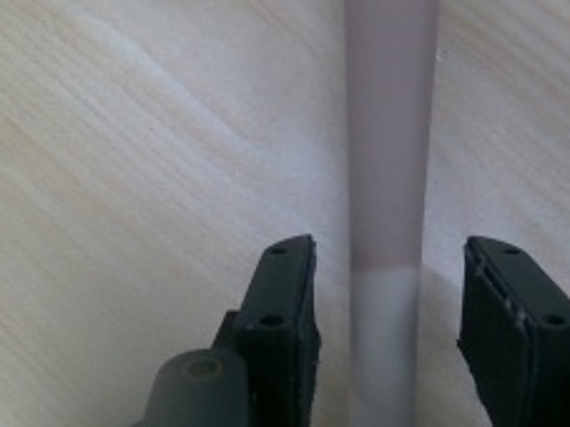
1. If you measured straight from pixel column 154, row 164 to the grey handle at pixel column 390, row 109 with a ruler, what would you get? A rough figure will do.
approx. 6 centimeters
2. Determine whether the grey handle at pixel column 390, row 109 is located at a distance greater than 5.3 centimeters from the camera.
yes
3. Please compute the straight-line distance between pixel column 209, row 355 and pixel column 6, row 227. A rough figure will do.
approx. 9 centimeters
